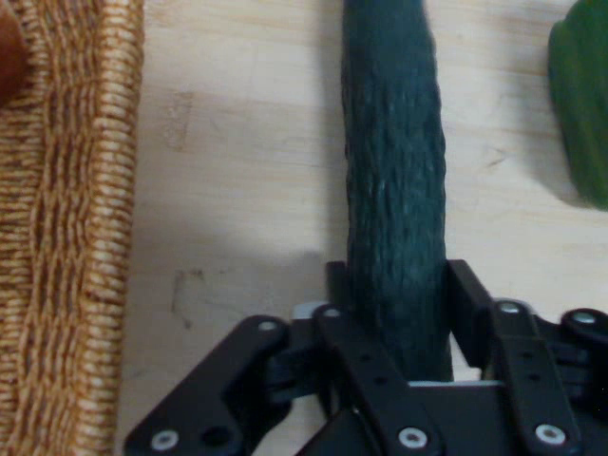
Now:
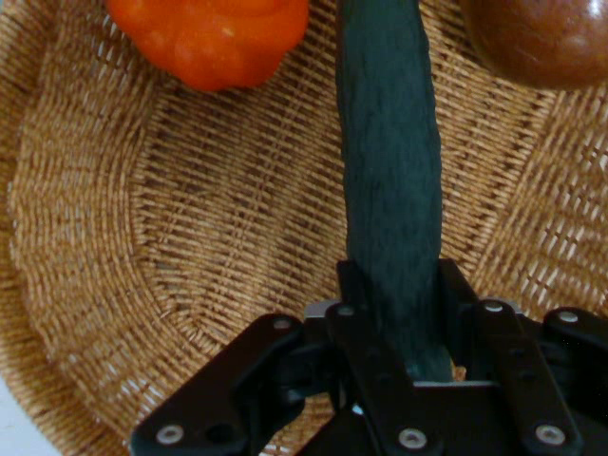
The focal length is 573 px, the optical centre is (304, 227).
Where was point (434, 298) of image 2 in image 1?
moved
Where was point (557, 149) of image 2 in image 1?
[61, 181]
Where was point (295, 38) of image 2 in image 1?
out of view
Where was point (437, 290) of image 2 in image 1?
moved
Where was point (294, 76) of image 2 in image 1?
out of view
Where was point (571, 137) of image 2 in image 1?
[72, 160]
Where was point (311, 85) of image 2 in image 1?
out of view
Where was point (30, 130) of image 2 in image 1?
out of view
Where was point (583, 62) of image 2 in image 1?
out of view
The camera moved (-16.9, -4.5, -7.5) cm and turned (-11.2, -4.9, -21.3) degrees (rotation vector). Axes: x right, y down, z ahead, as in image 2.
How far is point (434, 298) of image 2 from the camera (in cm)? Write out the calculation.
Same point in image 1: it moved, so can't triangulate
Depth ≈ 17.7 cm
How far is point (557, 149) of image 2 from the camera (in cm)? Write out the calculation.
Same point in image 1: (61, 181)
Lens distortion: small
With the camera's turn undone = (61, 181) rotated by (11.2, 4.9, 21.3) degrees = (160, -9)
Disparity in x = 160 − 557 = -397 px
Pixels from centre = 160 − 304 = -144 px
Depth = (focal length × move right − pixels from centre × move ahead) / disparity = (573 × (-16.9) − (-144) × (-7.5)) / (-397) = (-9683.7 − 1080) / (-397) = -10763.7 / (-397) = 27.1 cm
